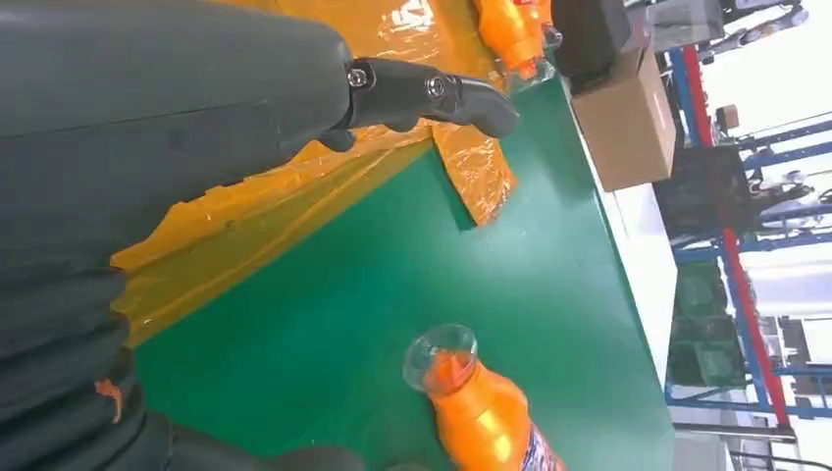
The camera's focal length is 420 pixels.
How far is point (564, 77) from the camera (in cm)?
76.5
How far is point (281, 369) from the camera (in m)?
0.253
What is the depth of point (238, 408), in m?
0.229
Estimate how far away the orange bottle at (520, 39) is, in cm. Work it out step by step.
Physical span ≈ 7.3 cm
Opposite edges: (484, 39), (543, 39)
Span in the image = 543 - 484 = 59 px
Distance from the camera = focal length × physical span / span in the image = 420 × 7.3 / 59 = 52.0 cm
